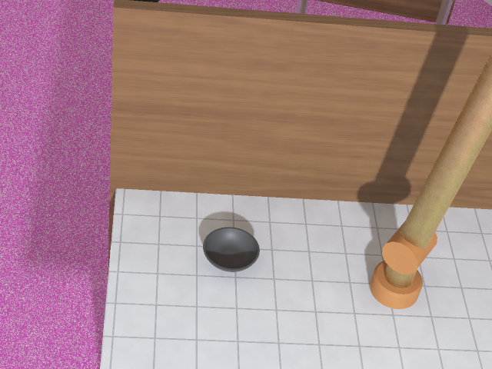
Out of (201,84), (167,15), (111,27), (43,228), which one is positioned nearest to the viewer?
(167,15)

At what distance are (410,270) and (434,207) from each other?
12.4cm

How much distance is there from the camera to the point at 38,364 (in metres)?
2.302

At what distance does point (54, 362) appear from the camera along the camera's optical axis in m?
2.310

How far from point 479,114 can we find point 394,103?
28.7 cm

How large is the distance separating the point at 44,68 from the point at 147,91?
5.988ft

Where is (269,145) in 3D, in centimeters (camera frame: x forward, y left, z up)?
(147.4, -3.7, 6.1)

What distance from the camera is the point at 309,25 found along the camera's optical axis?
1.315 meters

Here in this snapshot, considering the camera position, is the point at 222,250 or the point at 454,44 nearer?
the point at 454,44

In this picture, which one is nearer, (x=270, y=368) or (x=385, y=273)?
(x=270, y=368)

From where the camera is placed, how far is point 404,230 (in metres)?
1.333

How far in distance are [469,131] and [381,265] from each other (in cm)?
33.3

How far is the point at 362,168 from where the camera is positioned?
1.518 meters

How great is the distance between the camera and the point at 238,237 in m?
1.466

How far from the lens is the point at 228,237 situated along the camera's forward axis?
1466 mm

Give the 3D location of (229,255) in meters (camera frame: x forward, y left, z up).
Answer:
(1.449, 0.026, -0.111)

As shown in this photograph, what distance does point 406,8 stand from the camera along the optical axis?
8.276 feet
